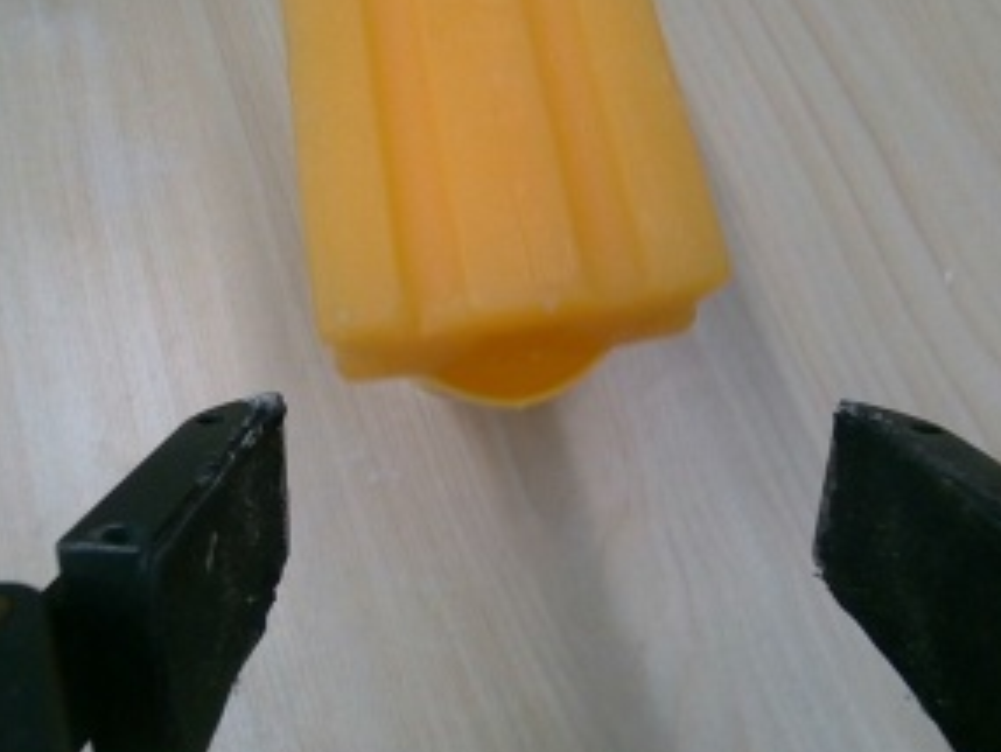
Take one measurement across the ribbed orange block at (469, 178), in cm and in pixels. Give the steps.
Physical size ≈ 7.1 cm
Edge pixels: (301, 194), (698, 158)
Size in pixels = √((698 − 301)² + (194 − 158)²) = 399 px
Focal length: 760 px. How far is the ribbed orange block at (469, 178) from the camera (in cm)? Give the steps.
Depth = focal length × physical size / size in pixels = 760 × 7.1 / 399 = 13.5 cm
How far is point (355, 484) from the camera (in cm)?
20.5
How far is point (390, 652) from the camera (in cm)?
19.3
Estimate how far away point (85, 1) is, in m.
0.25
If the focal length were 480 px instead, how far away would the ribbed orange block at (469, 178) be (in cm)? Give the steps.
Depth = focal length × physical size / size in pixels = 480 × 7.1 / 399 = 8.5 cm
